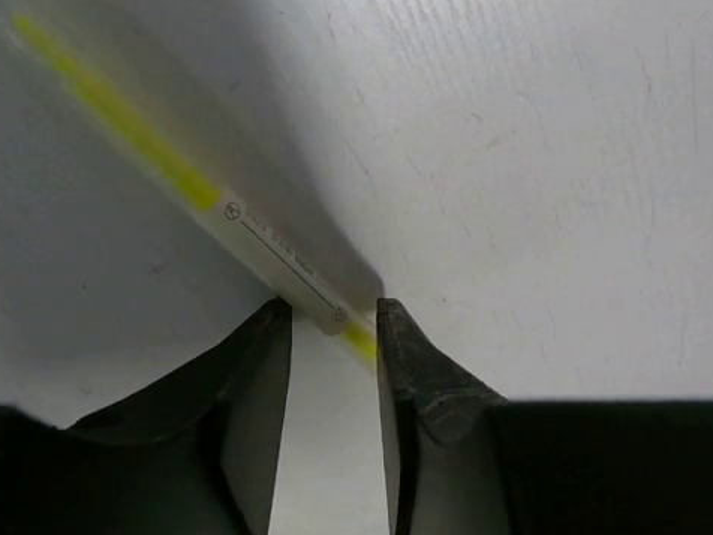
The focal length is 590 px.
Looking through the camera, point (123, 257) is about 5.1 in away.
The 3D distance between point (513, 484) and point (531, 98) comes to 4.2 in.
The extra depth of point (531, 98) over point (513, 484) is 3.6 in.
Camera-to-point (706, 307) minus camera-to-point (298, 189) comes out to 2.4 in.
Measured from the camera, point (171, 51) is 4.0 in away.
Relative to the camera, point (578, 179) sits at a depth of 5.6 in.
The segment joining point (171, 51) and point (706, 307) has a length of 6.9 in.
